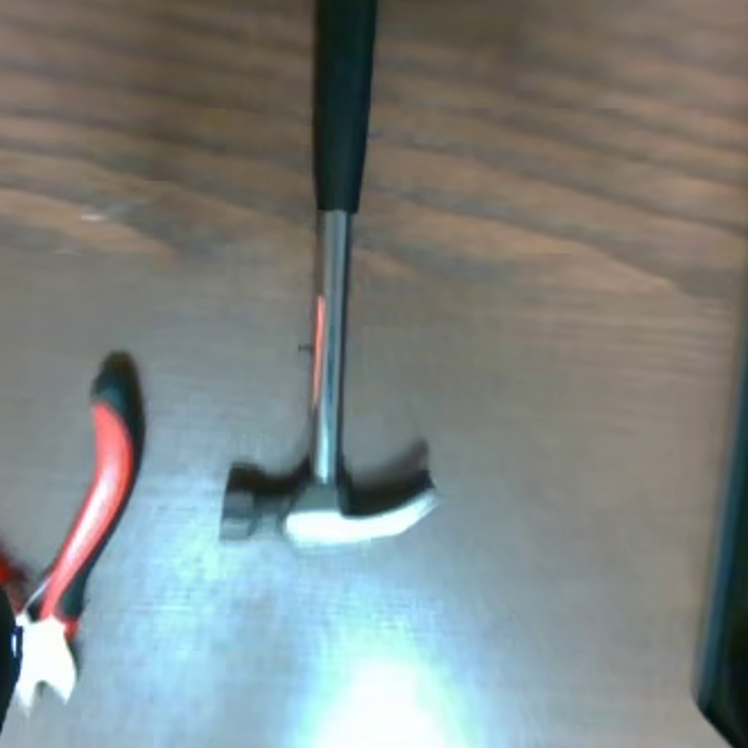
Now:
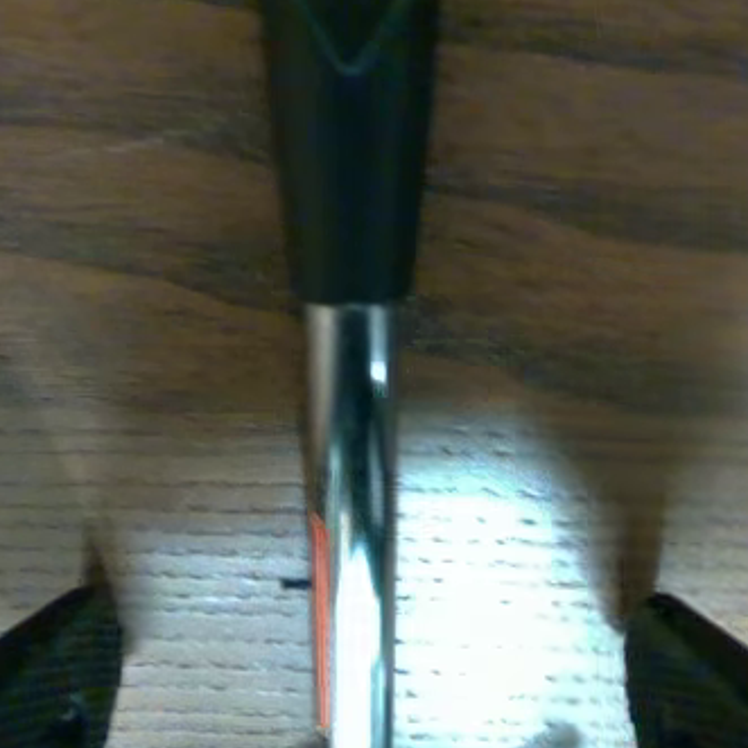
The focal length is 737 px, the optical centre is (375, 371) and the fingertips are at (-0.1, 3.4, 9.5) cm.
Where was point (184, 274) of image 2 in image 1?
[274, 211]
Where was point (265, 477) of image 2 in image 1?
[296, 297]
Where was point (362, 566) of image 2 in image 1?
[334, 324]
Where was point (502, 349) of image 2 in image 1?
[389, 246]
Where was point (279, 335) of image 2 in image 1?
[306, 236]
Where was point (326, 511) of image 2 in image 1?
[322, 300]
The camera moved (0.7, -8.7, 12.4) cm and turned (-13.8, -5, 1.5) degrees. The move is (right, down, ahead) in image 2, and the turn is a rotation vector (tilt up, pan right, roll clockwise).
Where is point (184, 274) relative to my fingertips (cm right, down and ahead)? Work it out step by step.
Match in image 1: (274, 211)
Lens distortion: small
With the camera's turn undone = (274, 211) rotated by (13.8, 5, -1.5) degrees = (326, 15)
Shift in y = 15 - 274 = -259 px
Pixels from centre = 15 - 371 = -356 px
Depth = (focal length · move down - pixels from centre · move ahead) / shift = (737 · (-8.7) - (-356) · 12.4) / (-259) = (-6411.9 - (-4414.4)) / (-259) = -1997.5 / (-259) = 7.7 cm
Right of the camera = (x - centre x) · depth / focal length = (184 - 375) · 7.7 / 737 = -2.0 cm
Down from the camera = (y - centre y) · depth / focal length = (274 - 371) · 7.7 / 737 = -1.0 cm
From the fingertips = (right, down, depth) - fingertips = (-2.0, -1.0, 7.7) - (-0.1, 3.4, 9.5) = (-1.9, -4.4, -1.8) cm
Would closing now pinch that exact spot? no
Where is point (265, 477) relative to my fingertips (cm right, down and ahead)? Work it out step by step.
Match in image 1: (296, 297)
Lens distortion: small
With the camera's turn undone = (296, 297) rotated by (13.8, 5, -1.5) degrees = (354, 112)
Shift in y = 112 - 477 = -365 px
Pixels from centre = 112 - 371 = -259 px
Depth = (focal length · move down - pixels from centre · move ahead) / shift = (737 · (-8.7) - (-259) · 12.4) / (-365) = (-6411.9 - (-3211.6)) / (-365) = -3200.3 / (-365) = 8.8 cm
Right of the camera = (x - centre x) · depth / focal length = (265 - 375) · 8.8 / 737 = -1.3 cm
Down from the camera = (y - centre y) · depth / focal length = (477 - 371) · 8.8 / 737 = 1.3 cm
From the fingertips = (right, down, depth) - fingertips = (-1.3, 1.3, 8.8) - (-0.1, 3.4, 9.5) = (-1.2, -2.1, -0.7) cm
Would closing now pinch that exact spot? no
